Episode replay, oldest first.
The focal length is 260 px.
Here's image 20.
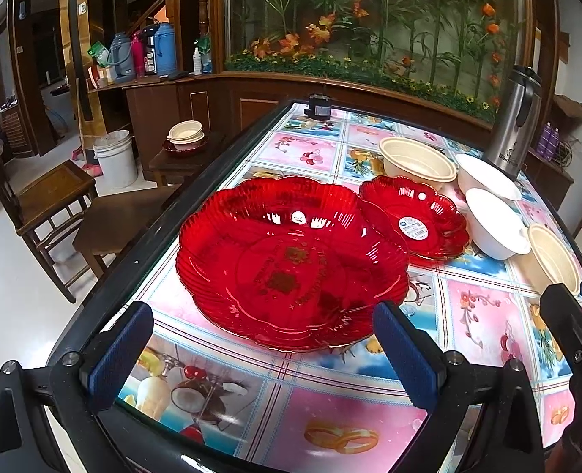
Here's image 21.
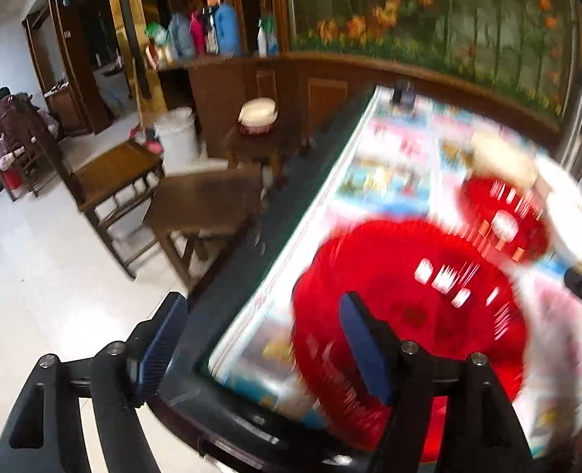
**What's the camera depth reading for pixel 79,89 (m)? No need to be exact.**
2.07m

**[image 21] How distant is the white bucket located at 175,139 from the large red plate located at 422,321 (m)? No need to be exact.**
1.84m

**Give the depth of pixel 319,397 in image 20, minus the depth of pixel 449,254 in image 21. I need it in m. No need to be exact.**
-0.05m

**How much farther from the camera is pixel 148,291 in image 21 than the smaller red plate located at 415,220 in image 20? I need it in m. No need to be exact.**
0.72m

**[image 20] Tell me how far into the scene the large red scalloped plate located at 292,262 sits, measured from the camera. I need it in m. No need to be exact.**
0.26m

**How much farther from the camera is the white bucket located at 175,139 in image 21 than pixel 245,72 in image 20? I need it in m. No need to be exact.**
0.39m

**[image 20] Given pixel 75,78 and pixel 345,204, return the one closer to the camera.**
pixel 345,204

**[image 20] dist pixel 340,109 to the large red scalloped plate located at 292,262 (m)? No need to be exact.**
0.57m

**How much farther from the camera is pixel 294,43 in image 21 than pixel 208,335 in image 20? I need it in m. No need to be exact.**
1.00m

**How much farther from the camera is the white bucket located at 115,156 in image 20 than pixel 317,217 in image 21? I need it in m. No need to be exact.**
1.13m

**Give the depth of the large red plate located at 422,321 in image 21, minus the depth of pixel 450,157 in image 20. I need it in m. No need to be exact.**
-0.33m

